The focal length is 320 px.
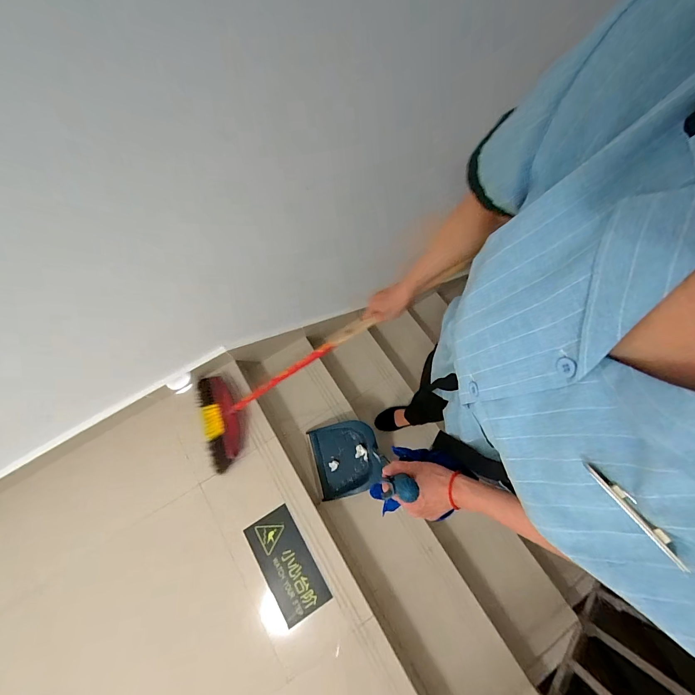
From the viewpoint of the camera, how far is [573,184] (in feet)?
0.69

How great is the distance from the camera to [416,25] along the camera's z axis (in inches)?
9.76

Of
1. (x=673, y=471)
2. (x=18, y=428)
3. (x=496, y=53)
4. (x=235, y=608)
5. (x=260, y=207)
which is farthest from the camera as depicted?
(x=235, y=608)

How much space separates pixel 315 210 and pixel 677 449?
437 millimetres

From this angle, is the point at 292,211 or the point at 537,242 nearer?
the point at 537,242

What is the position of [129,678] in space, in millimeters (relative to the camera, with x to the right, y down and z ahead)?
(-741, 1124, 1095)

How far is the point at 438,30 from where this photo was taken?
0.26 m

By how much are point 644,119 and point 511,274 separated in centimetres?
11.8

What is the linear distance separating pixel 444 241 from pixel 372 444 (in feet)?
2.61

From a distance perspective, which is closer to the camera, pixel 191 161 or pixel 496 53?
pixel 496 53

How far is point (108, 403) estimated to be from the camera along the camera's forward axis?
1.03 metres

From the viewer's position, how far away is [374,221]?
19.61 inches

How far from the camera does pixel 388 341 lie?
5.792 ft

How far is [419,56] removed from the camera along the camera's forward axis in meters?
0.28

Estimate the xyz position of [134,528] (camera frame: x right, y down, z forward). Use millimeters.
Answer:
(-680, 578, 1030)

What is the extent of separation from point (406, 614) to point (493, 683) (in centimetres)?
32.1

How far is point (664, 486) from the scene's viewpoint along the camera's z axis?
19.3cm

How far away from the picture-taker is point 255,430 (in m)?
1.09

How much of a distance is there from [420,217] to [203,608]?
1.61 meters

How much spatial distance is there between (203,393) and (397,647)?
1030mm

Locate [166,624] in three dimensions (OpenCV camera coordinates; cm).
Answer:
(-68.8, 105.4, 122.6)

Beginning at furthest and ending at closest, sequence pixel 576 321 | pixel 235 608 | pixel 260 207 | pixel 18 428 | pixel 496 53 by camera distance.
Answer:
pixel 235 608 → pixel 18 428 → pixel 260 207 → pixel 496 53 → pixel 576 321
